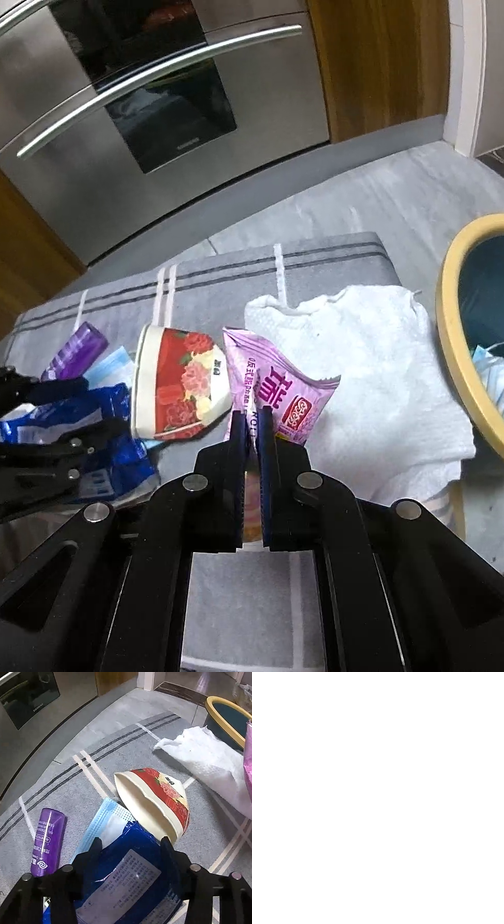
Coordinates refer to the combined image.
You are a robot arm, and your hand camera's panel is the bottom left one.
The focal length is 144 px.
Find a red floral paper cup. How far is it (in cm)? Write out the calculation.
Location: (155, 798)
Opposite edges: (128, 771), (185, 828)
Apparent size = sqrt((185 - 128)**2 + (828 - 771)**2) = 81 px
Real size ~ 8.4 cm
Depth = focal length * real size / apparent size = 144 * 8.4 / 81 = 14.9 cm
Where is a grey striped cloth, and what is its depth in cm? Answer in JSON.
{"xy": [67, 793], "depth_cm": 19.1}
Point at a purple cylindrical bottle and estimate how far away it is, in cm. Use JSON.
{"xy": [48, 842], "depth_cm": 14.1}
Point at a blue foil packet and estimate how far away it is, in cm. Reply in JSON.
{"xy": [127, 877], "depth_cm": 11.4}
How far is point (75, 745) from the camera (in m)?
0.529
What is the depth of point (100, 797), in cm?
19.0
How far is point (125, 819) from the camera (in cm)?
13.6
